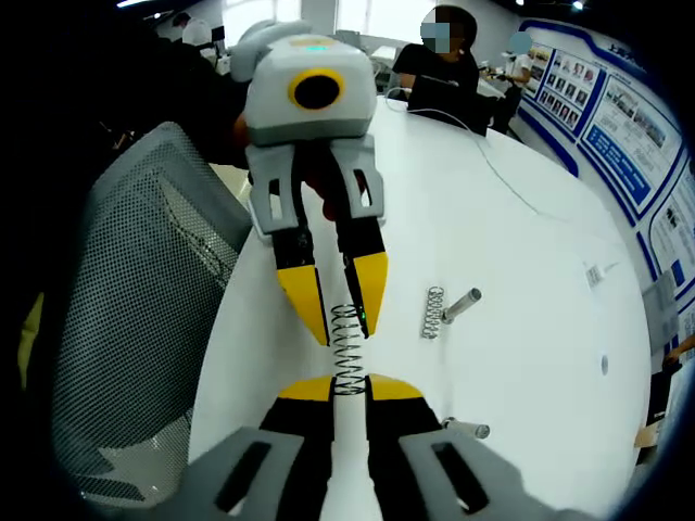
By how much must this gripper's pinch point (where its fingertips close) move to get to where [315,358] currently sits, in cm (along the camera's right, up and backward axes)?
(-3.6, -1.8, -6.3)

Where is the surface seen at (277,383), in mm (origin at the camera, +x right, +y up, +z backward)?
(-64, -101, -174)

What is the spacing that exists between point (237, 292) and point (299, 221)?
0.135 meters

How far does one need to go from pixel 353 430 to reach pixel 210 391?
135mm

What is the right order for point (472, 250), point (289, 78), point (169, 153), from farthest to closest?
1. point (472, 250)
2. point (169, 153)
3. point (289, 78)

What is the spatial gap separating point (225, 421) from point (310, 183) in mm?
226

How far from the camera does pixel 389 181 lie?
31.3 cm

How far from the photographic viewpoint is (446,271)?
0.798 feet

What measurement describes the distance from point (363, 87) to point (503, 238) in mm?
291

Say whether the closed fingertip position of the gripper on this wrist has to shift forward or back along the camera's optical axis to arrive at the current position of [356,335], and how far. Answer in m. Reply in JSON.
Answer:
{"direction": "forward", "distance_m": 0.071}

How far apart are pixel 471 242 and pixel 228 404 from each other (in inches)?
12.96

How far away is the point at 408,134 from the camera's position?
406 millimetres

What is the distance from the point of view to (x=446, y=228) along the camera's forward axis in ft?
0.907

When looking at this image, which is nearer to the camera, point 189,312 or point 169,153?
point 169,153

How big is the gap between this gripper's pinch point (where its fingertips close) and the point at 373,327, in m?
0.029

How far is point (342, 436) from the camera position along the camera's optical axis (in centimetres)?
15.5

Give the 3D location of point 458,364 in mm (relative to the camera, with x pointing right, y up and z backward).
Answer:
(105, -94, -192)

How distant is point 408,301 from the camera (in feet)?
0.730

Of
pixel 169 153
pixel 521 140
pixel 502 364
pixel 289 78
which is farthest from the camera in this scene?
pixel 521 140

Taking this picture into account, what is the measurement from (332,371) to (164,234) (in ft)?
0.674

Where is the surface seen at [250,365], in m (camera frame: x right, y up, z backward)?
(-0.091, -0.088, -0.179)

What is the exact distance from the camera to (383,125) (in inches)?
16.47

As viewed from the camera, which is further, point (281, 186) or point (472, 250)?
point (472, 250)

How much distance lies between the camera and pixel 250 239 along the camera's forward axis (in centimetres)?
24.7

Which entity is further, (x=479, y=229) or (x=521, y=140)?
(x=521, y=140)

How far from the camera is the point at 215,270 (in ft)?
0.761

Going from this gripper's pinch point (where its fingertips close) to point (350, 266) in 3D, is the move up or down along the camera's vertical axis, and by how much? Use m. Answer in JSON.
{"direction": "up", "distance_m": 0.063}
